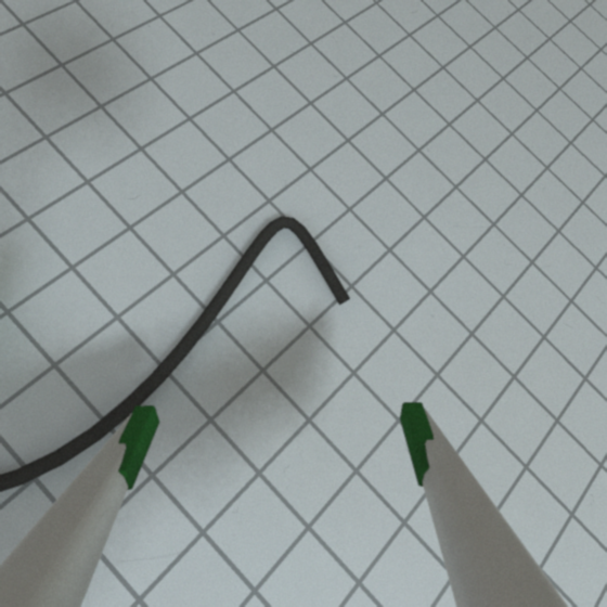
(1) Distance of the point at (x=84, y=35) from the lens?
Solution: 21.1 cm
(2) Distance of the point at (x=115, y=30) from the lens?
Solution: 21.6 cm
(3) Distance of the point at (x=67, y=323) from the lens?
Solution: 17.2 cm
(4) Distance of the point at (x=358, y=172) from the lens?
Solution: 22.2 cm
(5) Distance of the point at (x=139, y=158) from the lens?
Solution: 19.8 cm
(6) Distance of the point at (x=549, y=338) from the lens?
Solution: 21.7 cm
